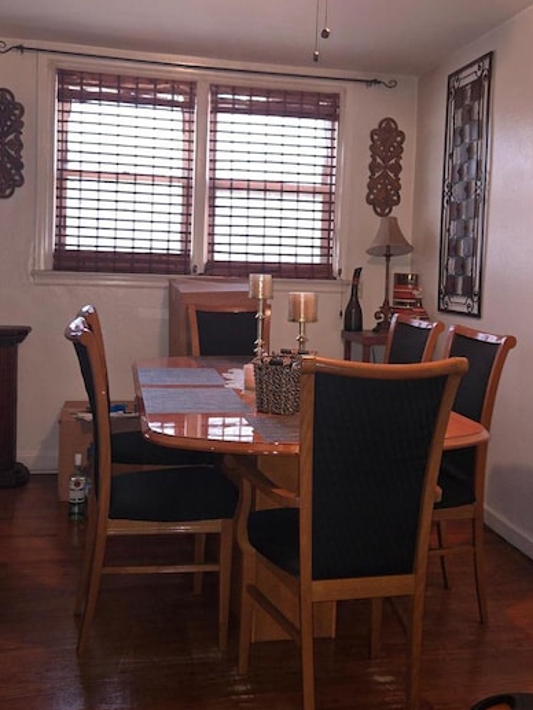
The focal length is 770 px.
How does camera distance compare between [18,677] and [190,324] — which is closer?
[18,677]

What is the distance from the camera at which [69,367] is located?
4515 millimetres

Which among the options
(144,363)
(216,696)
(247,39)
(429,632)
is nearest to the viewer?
(216,696)

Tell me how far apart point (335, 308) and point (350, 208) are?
629 millimetres

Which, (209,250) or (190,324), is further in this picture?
(209,250)

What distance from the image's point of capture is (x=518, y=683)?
233 centimetres

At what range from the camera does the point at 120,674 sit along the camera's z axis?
2.35 meters

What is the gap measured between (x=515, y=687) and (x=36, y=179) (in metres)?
3.51

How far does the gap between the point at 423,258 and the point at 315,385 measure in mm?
3043

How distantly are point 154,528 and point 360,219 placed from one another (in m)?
2.89

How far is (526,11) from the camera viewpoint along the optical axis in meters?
3.39

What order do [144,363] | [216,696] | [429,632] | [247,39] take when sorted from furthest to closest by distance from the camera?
1. [247,39]
2. [144,363]
3. [429,632]
4. [216,696]

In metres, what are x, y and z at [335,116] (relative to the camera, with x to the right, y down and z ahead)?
(0.43, -1.47, 4.67)

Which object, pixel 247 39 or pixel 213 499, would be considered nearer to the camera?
pixel 213 499

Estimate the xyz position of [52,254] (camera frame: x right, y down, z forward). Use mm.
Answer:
(-1232, -582, 4467)

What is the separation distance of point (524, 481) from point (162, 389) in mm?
1747

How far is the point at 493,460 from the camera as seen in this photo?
12.3ft

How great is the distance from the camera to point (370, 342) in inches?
170

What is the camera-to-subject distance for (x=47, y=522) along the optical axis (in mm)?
3672

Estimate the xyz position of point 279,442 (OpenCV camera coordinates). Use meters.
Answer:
(0.03, 0.22, 1.98)

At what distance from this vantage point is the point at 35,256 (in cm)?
442

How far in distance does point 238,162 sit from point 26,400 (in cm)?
187

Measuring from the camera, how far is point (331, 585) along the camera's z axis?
6.34 ft
